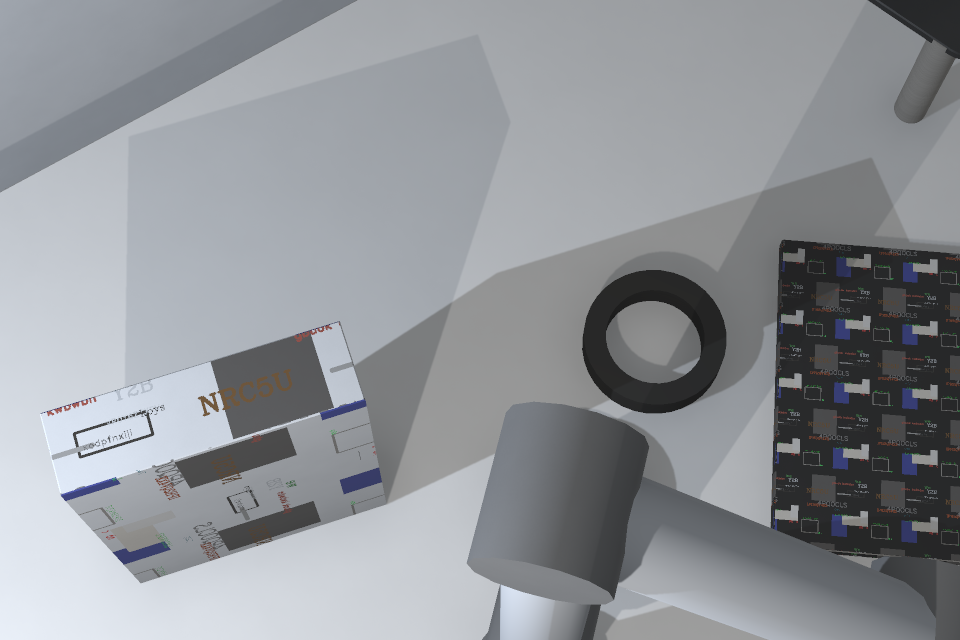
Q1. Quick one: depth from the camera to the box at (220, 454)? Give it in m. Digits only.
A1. 1.08

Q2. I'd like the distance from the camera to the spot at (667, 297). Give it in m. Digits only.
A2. 1.36

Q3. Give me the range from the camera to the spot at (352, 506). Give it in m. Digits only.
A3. 1.29

